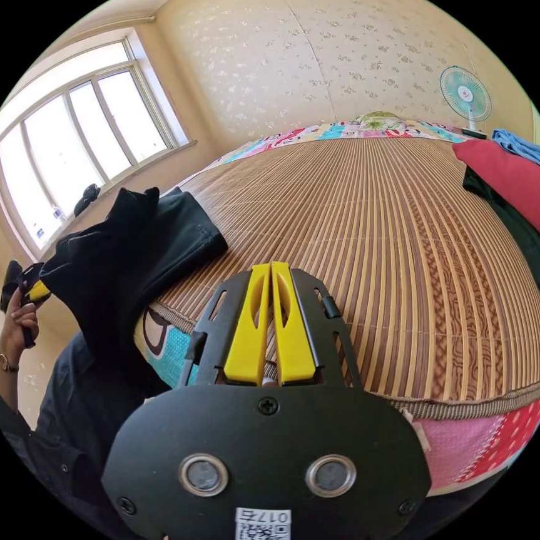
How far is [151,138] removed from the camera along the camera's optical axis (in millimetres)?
1541

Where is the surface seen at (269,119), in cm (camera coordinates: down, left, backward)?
(-162.5, 0.3, -148.4)

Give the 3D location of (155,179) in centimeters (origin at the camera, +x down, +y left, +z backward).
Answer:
(-102.7, 129.4, -158.0)

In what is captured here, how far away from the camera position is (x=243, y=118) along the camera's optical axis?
1.56 metres

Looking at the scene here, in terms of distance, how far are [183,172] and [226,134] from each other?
725 mm

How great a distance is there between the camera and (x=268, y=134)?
164.6 cm

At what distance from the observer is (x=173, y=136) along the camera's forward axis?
66.30 inches

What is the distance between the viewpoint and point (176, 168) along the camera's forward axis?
5.622 ft

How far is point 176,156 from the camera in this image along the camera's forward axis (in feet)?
5.51

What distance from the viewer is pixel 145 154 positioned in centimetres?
156.9

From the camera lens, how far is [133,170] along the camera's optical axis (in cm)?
144.3

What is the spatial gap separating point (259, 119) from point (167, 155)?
113.5cm

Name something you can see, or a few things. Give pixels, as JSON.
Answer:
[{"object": "bamboo mat", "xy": [373, 246]}, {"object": "long sleeve", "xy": [111, 258]}, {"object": "fan", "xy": [465, 96]}, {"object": "window", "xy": [73, 133]}]
